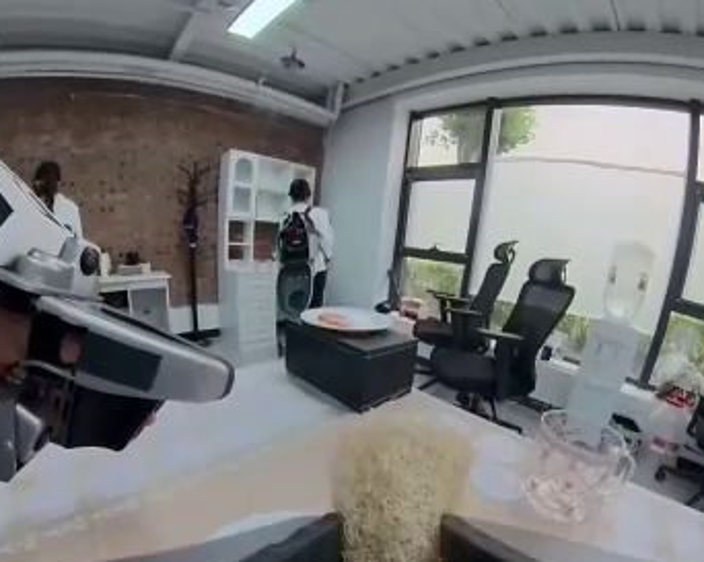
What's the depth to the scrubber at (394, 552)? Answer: 0.070 m
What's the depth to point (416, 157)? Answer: 3.202 m
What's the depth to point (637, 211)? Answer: 1.773 m
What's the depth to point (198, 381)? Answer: 0.148 m
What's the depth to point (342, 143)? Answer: 3.588 m
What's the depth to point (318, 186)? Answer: 3.768 m
